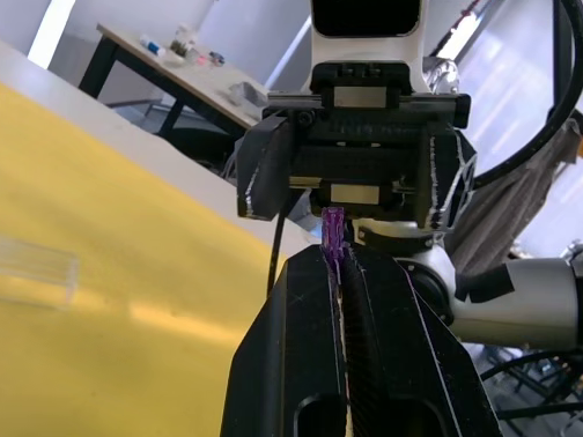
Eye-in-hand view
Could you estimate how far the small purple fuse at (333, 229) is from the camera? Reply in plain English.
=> The depth is 95 mm.
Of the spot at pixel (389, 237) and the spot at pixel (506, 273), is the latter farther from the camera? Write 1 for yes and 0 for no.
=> 1
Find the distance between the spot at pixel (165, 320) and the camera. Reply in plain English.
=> Depth: 349 mm.
